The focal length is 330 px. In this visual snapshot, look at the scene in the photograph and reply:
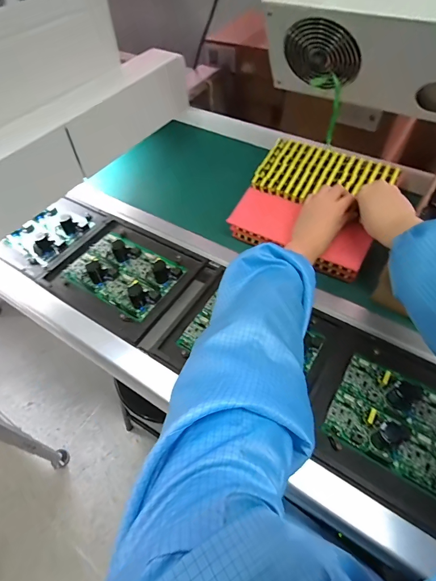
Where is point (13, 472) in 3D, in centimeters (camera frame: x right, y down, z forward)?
(-67.7, 60.2, 106.5)

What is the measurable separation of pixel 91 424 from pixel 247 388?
117.3cm

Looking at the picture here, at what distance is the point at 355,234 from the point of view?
1.949ft

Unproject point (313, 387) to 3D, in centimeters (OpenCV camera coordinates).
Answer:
(14.9, 15.3, 51.5)

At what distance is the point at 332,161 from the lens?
0.662 m

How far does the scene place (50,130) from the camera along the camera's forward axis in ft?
1.945

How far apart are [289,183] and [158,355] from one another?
0.419 metres

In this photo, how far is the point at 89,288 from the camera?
656 mm

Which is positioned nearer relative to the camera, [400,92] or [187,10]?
[400,92]

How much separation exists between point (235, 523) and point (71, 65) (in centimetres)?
78.6

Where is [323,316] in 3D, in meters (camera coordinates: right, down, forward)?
(0.193, 0.048, 0.601)

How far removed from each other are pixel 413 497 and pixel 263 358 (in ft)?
1.060

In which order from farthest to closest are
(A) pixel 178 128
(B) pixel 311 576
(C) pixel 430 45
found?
(A) pixel 178 128 → (C) pixel 430 45 → (B) pixel 311 576

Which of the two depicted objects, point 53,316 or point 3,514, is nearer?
point 53,316

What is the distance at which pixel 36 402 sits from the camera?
126.0cm

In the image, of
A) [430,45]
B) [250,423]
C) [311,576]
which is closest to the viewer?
[311,576]

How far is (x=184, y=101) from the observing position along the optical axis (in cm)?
85.1

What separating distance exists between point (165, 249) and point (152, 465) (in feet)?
1.811

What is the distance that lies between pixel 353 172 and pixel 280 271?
33.9 cm

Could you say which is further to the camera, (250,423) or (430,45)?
(430,45)

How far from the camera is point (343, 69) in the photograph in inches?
19.13

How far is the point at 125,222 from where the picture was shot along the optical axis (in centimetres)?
76.4

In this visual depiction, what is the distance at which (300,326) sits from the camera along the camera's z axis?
398 millimetres
